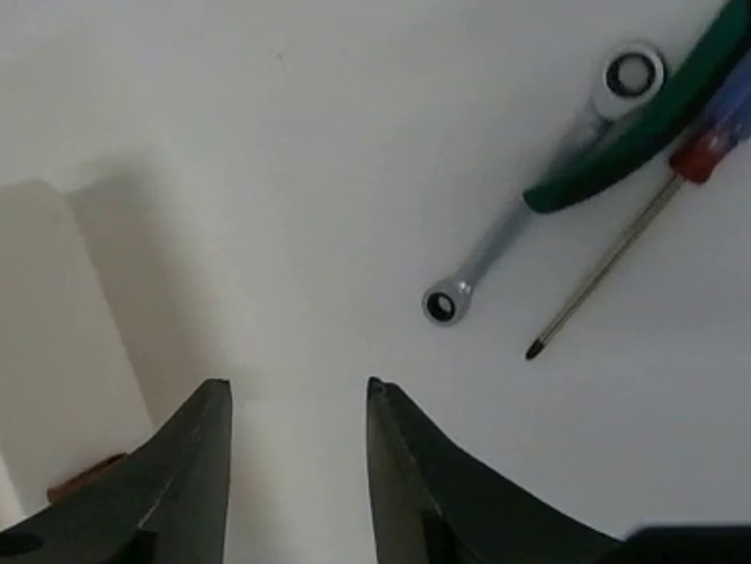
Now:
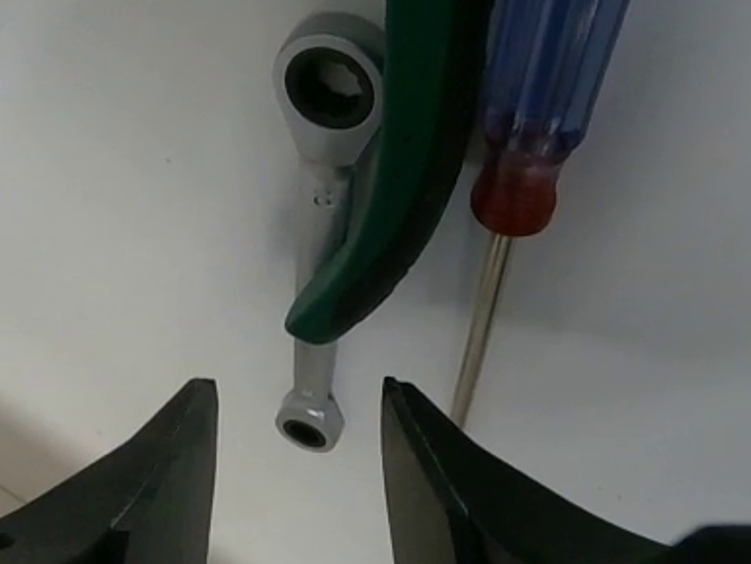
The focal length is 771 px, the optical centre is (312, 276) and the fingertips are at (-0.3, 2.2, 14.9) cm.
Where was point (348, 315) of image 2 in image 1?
[565, 199]
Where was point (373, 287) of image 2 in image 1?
[588, 188]
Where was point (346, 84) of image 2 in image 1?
[631, 78]
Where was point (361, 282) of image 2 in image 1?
[581, 183]
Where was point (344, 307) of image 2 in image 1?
[565, 194]
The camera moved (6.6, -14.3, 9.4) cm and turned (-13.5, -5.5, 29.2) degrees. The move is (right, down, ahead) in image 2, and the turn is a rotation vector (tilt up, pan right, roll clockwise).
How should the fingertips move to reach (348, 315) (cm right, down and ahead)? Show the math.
Match in image 1: (565, 199)
Lens distortion: small
With the camera's turn undone = (565, 199) rotated by (13.5, 5.5, -29.2) degrees = (542, -141)
Disparity in y = -141 − 315 = -456 px
Pixels from centre = -141 − 276 = -417 px
Depth = (focal length × move down − pixels from centre × move ahead) / disparity = (771 × (-14.3) − (-417) × 9.4) / (-456) = (-11025.3 − (-3919.8)) / (-456) = -7105.5 / (-456) = 15.6 cm
Right of the camera = (x − centre x) × depth / focal length = (348 − 312) × 15.6 / 771 = 0.7 cm
Down from the camera = (y − centre y) × depth / focal length = (315 − 276) × 15.6 / 771 = 0.8 cm
Offset = (right, down, depth) − fingertips = (0.7, 0.8, 15.6) − (-0.3, 2.2, 14.9) = (1.0, -1.4, 0.7) cm
Between the fingers? maybe
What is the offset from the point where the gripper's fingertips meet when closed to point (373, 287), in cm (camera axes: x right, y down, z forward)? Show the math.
Match in image 1: (588, 188)
Lens distortion: small
With the camera's turn undone = (588, 188) rotated by (13.5, 5.5, -29.2) degrees = (560, -167)
Disparity in y = -167 − 287 = -454 px
Pixels from centre = -167 − 276 = -443 px
Depth = (focal length × move down − pixels from centre × move ahead) / disparity = (771 × (-14.3) − (-443) × 9.4) / (-454) = (-11025.3 − (-4164.2)) / (-454) = -6861.1 / (-454) = 15.1 cm
Right of the camera = (x − centre x) × depth / focal length = (373 − 312) × 15.1 / 771 = 1.2 cm
Down from the camera = (y − centre y) × depth / focal length = (287 − 276) × 15.1 / 771 = 0.2 cm
Offset = (right, down, depth) − fingertips = (1.2, 0.2, 15.1) − (-0.3, 2.2, 14.9) = (1.5, -2.0, 0.2) cm
Between the fingers? no
